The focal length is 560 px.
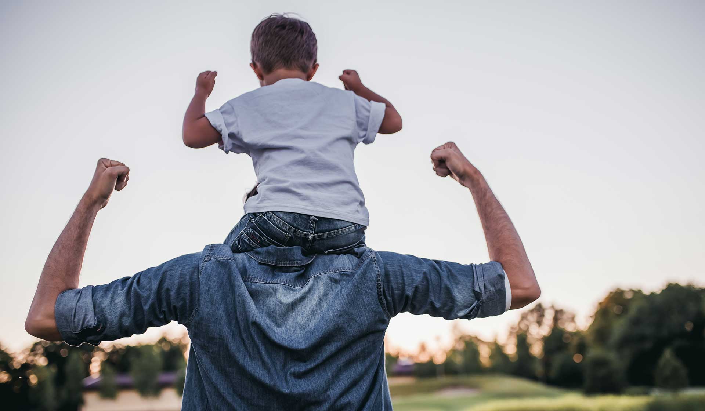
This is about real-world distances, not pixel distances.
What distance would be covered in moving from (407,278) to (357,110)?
27.4 inches

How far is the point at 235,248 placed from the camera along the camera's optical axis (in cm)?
191

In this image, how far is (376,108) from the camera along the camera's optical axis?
83.5 inches

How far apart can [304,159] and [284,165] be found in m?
0.07

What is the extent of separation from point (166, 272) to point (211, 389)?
0.39m

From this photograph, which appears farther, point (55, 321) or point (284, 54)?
point (284, 54)

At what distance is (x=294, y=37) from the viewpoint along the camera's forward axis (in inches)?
85.1

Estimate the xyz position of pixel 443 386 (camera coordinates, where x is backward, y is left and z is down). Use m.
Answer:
(-60.34, -9.84, 19.69)

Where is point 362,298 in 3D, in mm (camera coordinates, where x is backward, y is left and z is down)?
(-1749, -32, 294)

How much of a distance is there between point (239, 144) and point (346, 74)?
626 millimetres

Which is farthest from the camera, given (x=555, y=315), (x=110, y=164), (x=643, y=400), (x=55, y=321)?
(x=555, y=315)

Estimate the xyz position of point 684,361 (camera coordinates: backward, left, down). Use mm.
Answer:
(-43406, -25932, 12184)

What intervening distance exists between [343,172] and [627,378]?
50.5 m

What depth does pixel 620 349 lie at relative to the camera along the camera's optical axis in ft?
150

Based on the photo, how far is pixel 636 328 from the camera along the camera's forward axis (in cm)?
4572

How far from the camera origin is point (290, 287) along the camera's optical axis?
176 cm

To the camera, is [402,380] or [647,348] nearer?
[647,348]

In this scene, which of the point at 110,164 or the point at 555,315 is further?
the point at 555,315

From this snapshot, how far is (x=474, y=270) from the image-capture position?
185cm

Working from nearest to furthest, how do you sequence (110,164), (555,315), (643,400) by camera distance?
1. (110,164)
2. (643,400)
3. (555,315)

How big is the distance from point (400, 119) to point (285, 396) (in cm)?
112

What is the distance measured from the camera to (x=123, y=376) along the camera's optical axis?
45.5 m

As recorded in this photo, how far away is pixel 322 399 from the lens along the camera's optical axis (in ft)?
5.48
